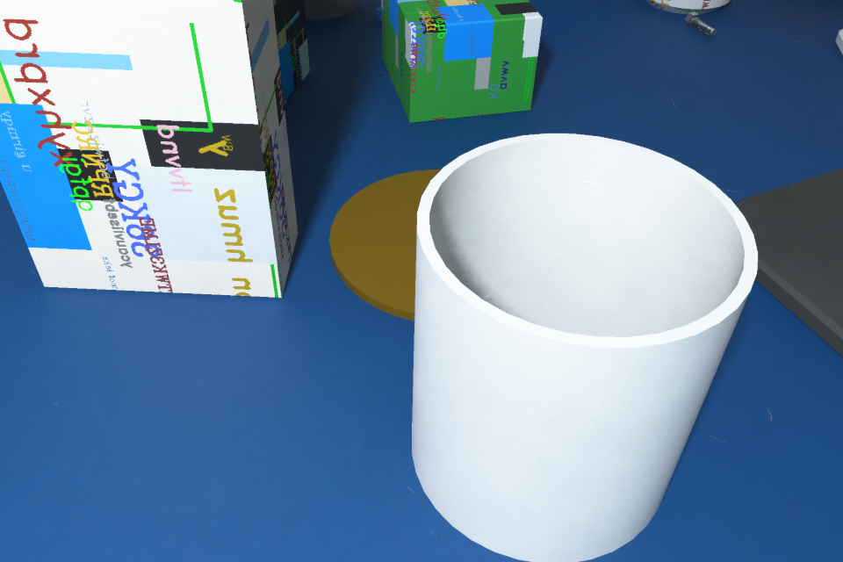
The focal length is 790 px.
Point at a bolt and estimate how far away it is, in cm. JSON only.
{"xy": [699, 24], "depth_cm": 47.8}
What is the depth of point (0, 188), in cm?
34.9
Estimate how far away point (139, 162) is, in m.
0.261
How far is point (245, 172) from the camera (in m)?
0.262
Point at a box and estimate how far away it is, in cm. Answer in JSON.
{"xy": [461, 56], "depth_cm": 37.7}
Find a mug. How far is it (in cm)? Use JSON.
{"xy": [551, 400], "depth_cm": 17.6}
